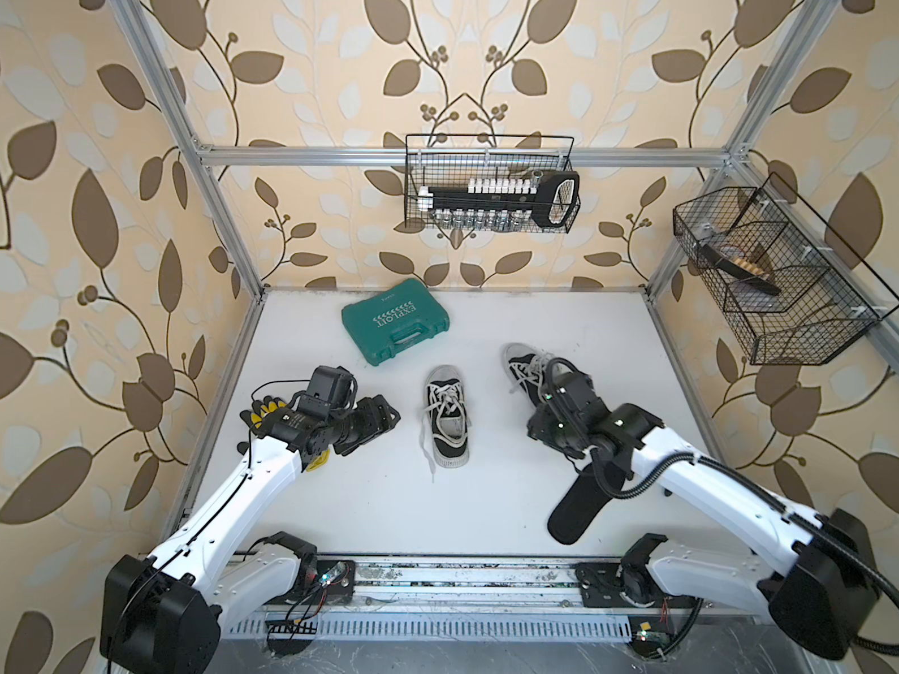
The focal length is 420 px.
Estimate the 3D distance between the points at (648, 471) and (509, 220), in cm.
56.1
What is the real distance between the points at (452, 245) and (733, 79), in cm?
68.3
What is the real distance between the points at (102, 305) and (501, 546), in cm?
83.0
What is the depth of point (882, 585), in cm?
37.3
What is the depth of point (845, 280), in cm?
66.1
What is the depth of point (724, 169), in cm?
93.3
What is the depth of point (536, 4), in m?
0.736
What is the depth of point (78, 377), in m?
0.647
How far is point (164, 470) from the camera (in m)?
0.849
